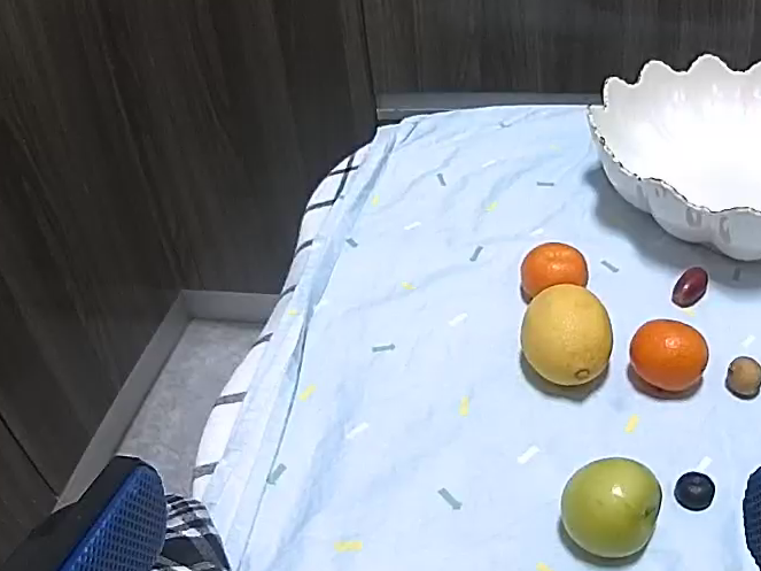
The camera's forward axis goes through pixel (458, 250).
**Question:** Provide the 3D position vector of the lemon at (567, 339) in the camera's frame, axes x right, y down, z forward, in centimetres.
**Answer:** (6.3, 4.3, 38.8)

